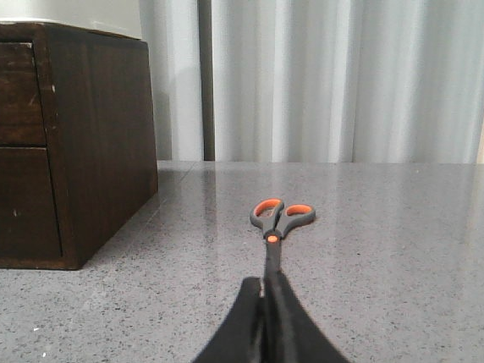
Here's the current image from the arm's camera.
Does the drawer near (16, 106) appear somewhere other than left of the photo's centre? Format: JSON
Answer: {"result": "no"}
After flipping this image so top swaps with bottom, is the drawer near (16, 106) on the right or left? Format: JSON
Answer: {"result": "left"}
